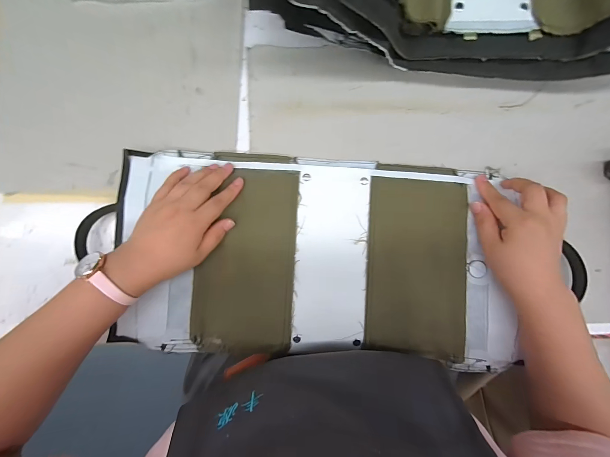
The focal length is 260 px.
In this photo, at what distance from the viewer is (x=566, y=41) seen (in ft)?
0.993

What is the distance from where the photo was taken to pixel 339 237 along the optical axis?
329mm

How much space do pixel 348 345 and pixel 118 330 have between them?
0.915 feet

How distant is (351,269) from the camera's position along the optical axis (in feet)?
1.075

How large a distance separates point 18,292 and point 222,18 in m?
0.432

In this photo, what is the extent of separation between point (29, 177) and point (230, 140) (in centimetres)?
24.4

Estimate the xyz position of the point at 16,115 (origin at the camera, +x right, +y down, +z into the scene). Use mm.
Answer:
(-363, -143, 326)

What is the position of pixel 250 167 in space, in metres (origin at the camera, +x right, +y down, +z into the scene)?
(-0.069, -0.078, 0.328)

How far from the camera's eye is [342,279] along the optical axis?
1.077 feet

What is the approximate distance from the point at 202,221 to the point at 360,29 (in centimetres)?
26.4

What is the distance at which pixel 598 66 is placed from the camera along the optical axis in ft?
0.986

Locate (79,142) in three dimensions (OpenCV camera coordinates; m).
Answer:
(-0.293, -0.112, 0.336)

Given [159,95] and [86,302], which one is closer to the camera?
[86,302]

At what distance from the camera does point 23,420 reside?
9.06 inches

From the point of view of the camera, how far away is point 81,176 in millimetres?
329

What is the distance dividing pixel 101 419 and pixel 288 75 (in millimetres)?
533

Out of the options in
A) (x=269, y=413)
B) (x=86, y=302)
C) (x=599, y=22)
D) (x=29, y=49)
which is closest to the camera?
(x=269, y=413)

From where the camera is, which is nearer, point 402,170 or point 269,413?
point 269,413

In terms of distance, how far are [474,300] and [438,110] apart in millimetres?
247

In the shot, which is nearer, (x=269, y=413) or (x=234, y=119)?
(x=269, y=413)

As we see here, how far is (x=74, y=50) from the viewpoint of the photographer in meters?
0.336

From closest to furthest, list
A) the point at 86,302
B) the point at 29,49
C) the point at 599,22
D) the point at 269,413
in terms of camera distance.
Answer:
the point at 269,413 → the point at 86,302 → the point at 599,22 → the point at 29,49

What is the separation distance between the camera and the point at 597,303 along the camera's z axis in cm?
34.3
